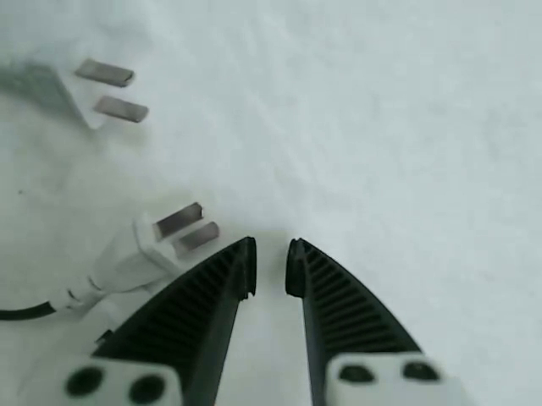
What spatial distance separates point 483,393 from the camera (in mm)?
151

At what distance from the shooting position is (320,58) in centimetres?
13.5

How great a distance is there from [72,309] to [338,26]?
141mm

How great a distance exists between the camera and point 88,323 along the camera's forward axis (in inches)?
4.94

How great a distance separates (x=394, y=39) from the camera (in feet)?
0.441

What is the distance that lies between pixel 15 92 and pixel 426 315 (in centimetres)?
17.0

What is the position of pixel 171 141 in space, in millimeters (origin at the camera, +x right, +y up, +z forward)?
(-38, 22, 137)

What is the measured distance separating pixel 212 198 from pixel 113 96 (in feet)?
0.157

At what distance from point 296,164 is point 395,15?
62mm

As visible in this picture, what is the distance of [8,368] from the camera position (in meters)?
0.147

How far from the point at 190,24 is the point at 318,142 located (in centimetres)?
6.0

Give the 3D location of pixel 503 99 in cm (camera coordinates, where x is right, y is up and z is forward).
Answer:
(8.0, 3.7, 13.7)

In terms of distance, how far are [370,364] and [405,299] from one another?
7.6cm

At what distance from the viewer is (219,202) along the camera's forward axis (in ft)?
0.462

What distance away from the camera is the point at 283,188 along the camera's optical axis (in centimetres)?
14.0

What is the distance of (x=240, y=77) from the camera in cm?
13.5

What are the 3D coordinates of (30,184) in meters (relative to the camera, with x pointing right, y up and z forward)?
(-0.091, 0.007, 0.139)

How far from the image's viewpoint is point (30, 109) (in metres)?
0.135
